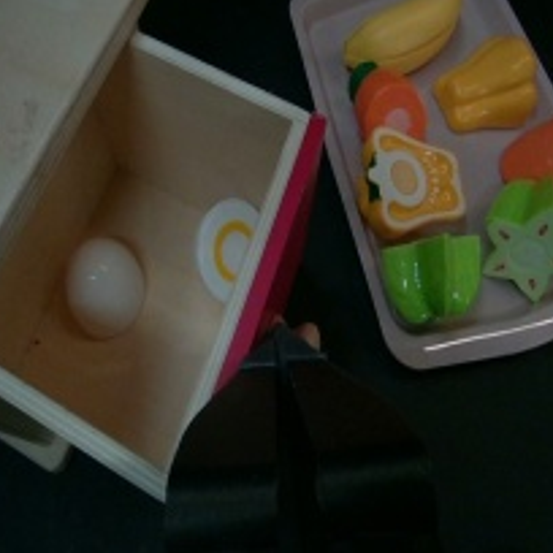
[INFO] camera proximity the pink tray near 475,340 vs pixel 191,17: the pink tray near 475,340
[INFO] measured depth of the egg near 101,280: 21 centimeters
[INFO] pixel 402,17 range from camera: 29 centimeters
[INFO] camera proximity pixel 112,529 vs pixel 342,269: pixel 112,529
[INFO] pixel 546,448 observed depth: 23 centimeters
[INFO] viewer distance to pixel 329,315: 25 centimeters
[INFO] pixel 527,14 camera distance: 34 centimeters
